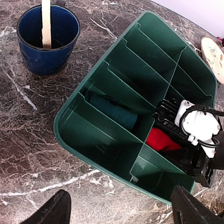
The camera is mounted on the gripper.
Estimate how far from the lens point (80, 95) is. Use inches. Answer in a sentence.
The depth of point (80, 95) is 7.7 inches.
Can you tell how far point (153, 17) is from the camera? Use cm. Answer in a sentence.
The range from the camera to point (153, 17) is 28.7 centimetres.
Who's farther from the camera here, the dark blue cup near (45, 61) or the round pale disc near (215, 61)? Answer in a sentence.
Seen from the camera, of the dark blue cup near (45, 61) and the round pale disc near (215, 61) the further one is the round pale disc.
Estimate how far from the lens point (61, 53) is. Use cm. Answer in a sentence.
The camera sees point (61, 53) at a depth of 19.3 centimetres.
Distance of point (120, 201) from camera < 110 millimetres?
nope
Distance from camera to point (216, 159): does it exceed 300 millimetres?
nope
